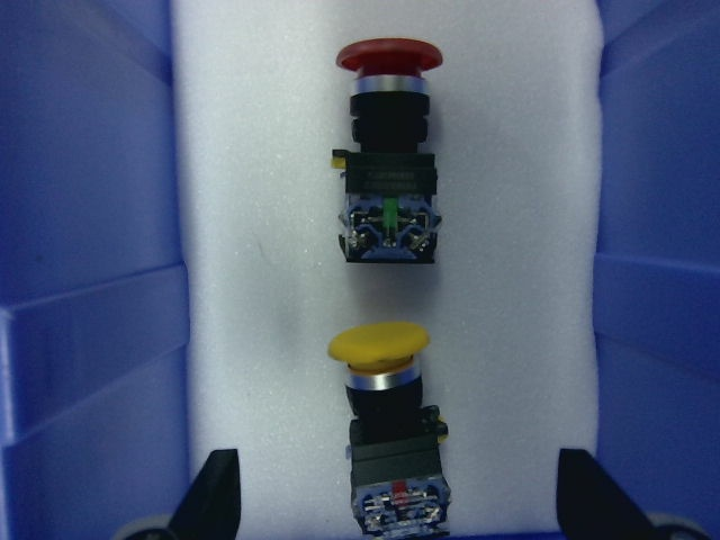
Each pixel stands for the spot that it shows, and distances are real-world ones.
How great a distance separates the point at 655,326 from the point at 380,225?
99 millimetres

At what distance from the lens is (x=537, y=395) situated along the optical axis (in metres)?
0.219

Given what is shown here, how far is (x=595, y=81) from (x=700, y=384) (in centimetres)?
12.1

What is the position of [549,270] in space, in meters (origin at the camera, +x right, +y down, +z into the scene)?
(0.077, -0.001, 0.215)

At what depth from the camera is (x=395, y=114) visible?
182mm

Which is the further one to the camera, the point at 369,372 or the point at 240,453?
the point at 240,453

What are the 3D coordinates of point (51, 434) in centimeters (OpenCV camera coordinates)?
(-7.6, 4.0, 12.7)

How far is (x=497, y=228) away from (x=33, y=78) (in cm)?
16.4

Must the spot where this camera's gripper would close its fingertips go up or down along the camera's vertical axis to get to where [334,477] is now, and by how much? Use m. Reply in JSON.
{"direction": "down", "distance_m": 0.031}

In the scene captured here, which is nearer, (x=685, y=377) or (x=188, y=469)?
(x=685, y=377)

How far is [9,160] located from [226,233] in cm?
10.2

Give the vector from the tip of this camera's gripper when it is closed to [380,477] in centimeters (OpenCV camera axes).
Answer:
(-0.6, 1.7, 3.0)

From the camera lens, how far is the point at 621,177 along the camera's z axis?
0.195m

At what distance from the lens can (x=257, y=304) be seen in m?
0.218

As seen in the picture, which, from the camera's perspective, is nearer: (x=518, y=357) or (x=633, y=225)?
(x=633, y=225)

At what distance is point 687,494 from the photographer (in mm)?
163

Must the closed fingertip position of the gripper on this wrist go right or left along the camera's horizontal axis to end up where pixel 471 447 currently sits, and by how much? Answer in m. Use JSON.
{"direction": "right", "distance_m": 0.034}

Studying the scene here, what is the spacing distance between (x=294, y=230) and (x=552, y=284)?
109mm

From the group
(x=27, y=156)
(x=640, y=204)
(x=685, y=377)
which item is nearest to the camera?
(x=27, y=156)

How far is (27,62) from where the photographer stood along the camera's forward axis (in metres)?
0.123

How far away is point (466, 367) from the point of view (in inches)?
8.64

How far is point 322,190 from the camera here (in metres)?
0.214

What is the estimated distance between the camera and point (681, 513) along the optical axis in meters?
0.167

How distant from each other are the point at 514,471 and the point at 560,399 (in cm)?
3.6

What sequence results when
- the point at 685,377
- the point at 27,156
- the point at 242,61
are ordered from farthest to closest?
the point at 242,61
the point at 685,377
the point at 27,156

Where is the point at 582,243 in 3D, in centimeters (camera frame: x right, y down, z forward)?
(9.0, -1.2, 21.4)

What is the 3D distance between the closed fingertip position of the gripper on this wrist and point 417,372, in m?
0.041
